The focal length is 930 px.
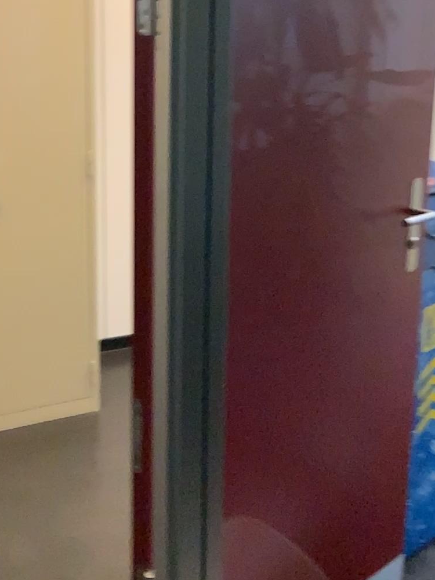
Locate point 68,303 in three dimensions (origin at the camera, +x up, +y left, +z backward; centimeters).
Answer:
(-5, 54, -337)

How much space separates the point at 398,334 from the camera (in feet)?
7.68

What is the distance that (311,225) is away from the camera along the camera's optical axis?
6.58ft

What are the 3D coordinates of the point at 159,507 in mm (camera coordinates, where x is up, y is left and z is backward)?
(-382, 103, -1688)

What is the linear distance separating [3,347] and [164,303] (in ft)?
5.97

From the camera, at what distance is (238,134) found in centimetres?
153

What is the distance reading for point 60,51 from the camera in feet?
10.1

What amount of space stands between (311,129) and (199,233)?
453mm

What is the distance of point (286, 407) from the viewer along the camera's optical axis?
6.88ft

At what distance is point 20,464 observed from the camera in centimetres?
313

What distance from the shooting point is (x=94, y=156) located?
3.73 m

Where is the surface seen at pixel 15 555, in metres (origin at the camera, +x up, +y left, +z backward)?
(-0.74, 0.56, -2.66)

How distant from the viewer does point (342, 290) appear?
7.02 feet

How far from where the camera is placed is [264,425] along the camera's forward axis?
2.07 meters
